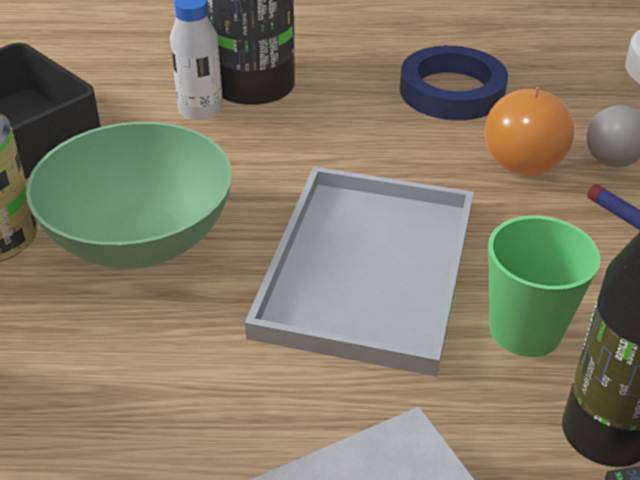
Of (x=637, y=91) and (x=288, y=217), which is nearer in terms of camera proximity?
(x=288, y=217)

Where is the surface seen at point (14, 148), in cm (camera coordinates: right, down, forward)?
(-23.9, -7.2, 69.4)

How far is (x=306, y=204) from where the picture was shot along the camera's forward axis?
0.770m

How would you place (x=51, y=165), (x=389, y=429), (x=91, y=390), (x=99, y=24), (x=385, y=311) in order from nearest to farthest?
(x=389, y=429), (x=91, y=390), (x=385, y=311), (x=51, y=165), (x=99, y=24)

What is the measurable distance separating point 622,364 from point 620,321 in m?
0.031

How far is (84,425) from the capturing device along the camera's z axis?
60.5 centimetres

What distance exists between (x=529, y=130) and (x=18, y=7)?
25.54 inches

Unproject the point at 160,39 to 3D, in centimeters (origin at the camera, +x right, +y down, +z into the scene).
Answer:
(-18.2, -22.9, 101.1)

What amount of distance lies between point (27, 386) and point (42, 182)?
0.183 metres

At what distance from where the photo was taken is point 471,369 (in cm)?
64.4

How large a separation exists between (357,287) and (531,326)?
14.5 cm

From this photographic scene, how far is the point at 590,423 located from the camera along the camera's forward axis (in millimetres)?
568

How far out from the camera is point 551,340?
25.23 inches

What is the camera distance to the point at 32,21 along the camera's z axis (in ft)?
3.418

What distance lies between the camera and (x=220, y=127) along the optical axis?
0.878 m

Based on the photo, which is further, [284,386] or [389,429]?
[284,386]

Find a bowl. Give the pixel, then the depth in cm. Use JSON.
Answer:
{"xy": [130, 193], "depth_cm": 78.4}

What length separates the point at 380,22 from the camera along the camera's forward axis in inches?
41.14
